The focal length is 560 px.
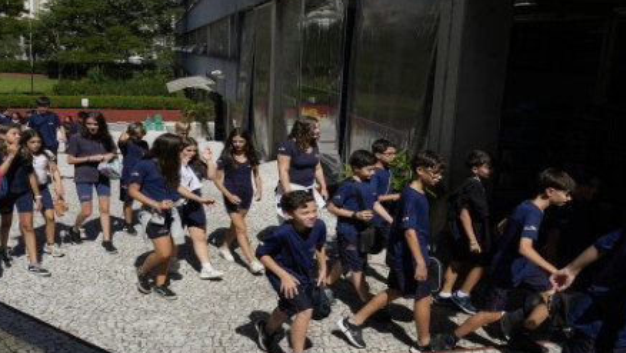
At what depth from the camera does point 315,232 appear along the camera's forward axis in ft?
14.5

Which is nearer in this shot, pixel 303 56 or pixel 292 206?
pixel 292 206

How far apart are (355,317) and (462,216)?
4.75 feet

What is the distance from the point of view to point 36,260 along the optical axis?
6731mm

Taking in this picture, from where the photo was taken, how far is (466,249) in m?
5.54

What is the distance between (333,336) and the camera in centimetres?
523

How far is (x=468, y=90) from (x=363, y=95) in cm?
390

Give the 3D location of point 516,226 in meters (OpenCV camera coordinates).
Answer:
(1.61, 0.39, 4.38)

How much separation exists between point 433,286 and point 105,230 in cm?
442

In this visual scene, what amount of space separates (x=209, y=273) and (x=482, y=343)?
3167 millimetres

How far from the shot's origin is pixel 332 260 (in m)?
7.07

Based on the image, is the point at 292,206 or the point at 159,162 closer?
the point at 292,206

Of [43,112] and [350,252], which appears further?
[43,112]

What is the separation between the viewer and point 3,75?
239ft

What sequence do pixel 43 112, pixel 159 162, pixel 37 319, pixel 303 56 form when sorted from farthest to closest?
pixel 303 56 → pixel 43 112 → pixel 159 162 → pixel 37 319

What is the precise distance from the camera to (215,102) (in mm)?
27022

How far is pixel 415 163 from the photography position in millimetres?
4694

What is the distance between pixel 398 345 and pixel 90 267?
4.01 metres

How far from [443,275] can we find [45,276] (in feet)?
15.3

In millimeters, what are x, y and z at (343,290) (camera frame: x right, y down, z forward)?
(351, 1292, 6358)

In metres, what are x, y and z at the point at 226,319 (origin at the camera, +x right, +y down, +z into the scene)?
(-0.84, 1.40, 5.56)

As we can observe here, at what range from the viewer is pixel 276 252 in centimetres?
432

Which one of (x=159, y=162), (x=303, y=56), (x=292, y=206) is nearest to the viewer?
(x=292, y=206)
